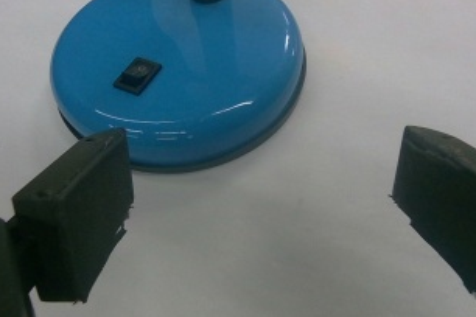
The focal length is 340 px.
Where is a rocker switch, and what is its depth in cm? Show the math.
Location: (137, 76)
Opposite edges: (124, 91), (151, 60)
Apparent size = √((151 − 124)² + (91 − 60)²) = 41 px
Actual size ≈ 2.1 cm
Depth = focal length × actual size / apparent size = 340 × 2.1 / 41 = 17.4 cm
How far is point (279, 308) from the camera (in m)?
0.131
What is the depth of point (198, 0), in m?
0.193
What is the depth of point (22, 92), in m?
0.196
